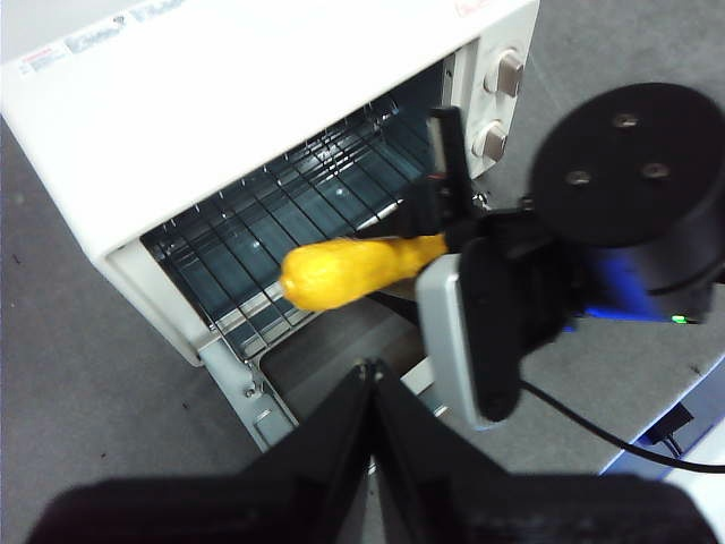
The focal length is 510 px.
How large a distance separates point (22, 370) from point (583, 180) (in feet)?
1.651

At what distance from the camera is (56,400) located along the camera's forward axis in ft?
1.489

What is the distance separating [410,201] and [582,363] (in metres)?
0.286

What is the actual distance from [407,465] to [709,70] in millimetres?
725

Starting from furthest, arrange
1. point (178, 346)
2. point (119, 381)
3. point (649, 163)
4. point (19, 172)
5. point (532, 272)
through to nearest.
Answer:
point (19, 172) → point (119, 381) → point (178, 346) → point (532, 272) → point (649, 163)

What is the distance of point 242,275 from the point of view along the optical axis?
0.476 metres

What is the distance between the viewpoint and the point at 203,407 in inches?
17.50

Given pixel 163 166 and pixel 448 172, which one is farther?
pixel 163 166

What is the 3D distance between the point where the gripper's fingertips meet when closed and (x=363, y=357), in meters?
0.340

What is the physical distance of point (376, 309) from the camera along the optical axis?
48.2 cm

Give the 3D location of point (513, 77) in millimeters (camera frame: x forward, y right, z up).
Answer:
(402, 111, 152)

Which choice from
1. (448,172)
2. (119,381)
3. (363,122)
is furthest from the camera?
(363,122)

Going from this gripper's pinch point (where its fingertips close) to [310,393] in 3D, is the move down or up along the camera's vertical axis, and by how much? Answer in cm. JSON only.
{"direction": "down", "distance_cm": 7.5}

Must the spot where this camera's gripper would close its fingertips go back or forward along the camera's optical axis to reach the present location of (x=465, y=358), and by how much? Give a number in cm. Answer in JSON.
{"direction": "forward", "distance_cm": 6.5}

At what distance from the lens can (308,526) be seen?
63mm

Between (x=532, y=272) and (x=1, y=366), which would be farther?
(x=1, y=366)

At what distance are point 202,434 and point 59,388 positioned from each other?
14.2cm

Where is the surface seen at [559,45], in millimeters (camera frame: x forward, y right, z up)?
(655, 238, 287)

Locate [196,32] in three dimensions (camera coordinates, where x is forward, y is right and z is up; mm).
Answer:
(378, -127, 176)

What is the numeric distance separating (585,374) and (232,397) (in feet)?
0.959

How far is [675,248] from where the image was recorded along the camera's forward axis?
163 millimetres

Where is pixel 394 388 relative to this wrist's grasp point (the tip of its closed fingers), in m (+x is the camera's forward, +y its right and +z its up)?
(-0.013, 0.004, 0.005)

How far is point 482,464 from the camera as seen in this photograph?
8.1 cm

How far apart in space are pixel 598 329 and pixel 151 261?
0.370 meters

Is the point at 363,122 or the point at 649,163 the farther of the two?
the point at 363,122

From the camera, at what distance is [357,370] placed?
12.3cm

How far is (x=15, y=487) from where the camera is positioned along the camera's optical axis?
1.368 ft
